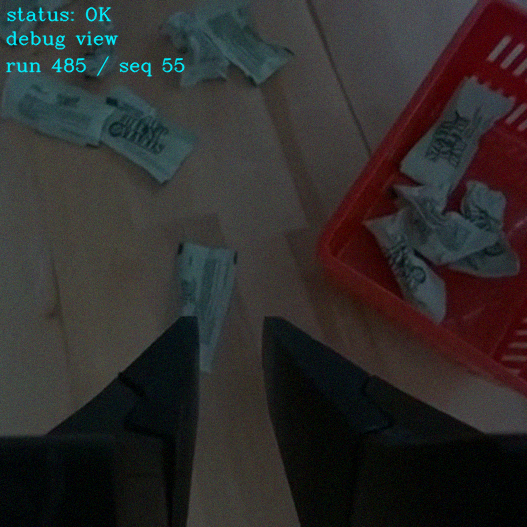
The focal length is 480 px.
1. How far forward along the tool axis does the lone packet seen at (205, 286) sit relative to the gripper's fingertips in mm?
119
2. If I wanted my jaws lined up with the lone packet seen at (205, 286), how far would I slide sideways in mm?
left by 6
